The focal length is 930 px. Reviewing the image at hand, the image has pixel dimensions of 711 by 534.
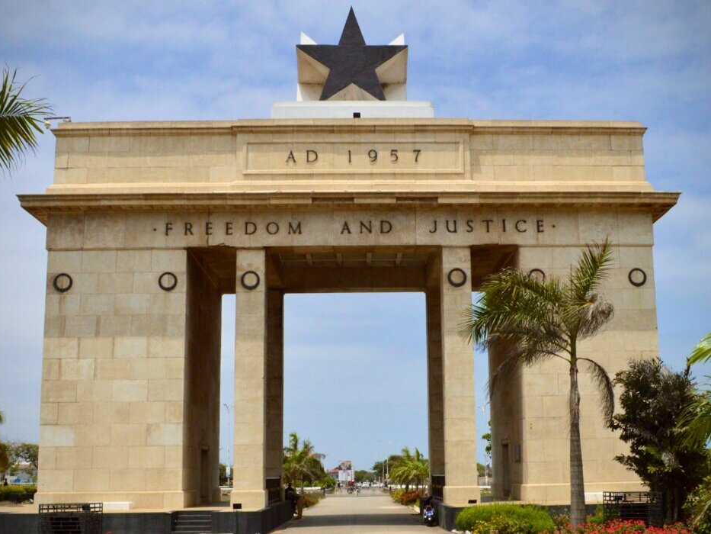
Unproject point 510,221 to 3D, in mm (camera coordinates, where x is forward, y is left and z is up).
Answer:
(33552, -5586, 1630)

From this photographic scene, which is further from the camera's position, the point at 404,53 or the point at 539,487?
the point at 404,53

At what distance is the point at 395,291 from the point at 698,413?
30805 mm

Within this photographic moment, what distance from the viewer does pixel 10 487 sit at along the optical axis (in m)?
67.0

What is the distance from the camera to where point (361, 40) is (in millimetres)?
39626

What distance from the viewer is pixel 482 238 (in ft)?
110

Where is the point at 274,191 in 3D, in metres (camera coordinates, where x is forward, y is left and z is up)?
(32.86, 2.85, 2.65)

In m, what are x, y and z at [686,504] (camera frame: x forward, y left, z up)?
(18.13, -6.42, -4.61)

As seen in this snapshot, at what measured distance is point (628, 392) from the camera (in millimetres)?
26325

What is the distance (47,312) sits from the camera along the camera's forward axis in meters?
33.0

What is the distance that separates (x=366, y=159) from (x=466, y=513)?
13538 millimetres

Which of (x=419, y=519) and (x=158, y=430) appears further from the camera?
(x=419, y=519)

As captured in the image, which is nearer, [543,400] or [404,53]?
[543,400]

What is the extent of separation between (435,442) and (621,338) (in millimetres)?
11087

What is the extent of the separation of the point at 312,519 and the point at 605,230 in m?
17.5

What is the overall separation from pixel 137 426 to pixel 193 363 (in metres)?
3.93

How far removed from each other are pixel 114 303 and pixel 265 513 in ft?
29.9

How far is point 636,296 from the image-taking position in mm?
33225

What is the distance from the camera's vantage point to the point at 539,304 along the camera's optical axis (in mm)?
23283

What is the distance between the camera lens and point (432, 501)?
3520 cm

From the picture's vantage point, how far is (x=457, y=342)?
32.9m
